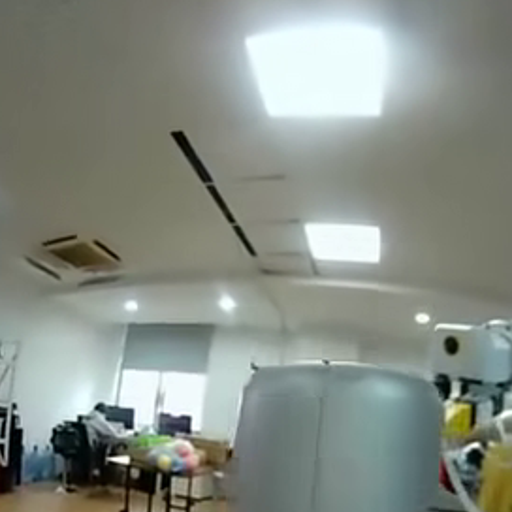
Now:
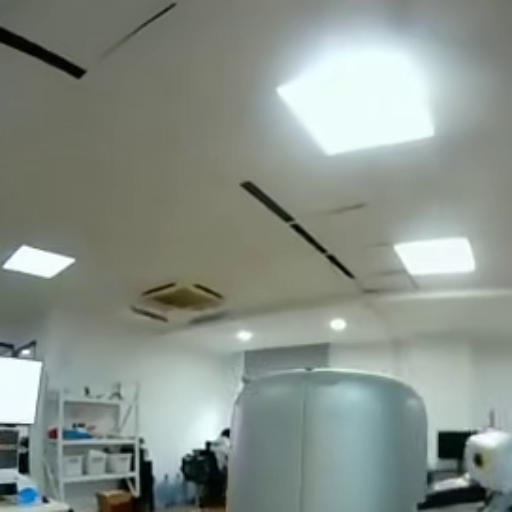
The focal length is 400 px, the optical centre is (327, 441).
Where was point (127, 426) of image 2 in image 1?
[1, 388]
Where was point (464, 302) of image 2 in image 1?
[360, 294]
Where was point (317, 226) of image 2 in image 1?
[232, 193]
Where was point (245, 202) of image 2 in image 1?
[171, 155]
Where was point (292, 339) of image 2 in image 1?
[179, 316]
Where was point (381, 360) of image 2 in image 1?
[266, 349]
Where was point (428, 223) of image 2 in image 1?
[345, 206]
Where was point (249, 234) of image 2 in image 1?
[163, 191]
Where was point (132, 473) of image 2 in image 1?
[2, 440]
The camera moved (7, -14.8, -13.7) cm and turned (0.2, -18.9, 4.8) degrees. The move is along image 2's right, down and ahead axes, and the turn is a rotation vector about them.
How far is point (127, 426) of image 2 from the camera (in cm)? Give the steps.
Same point in image 1: (1, 388)
Lens distortion: too large to triangulate
Estimated depth ≈ 461.8 cm
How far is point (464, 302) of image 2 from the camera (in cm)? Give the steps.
Same point in image 1: (360, 294)
Lens distortion: too large to triangulate
Estimated depth ≈ 384.8 cm
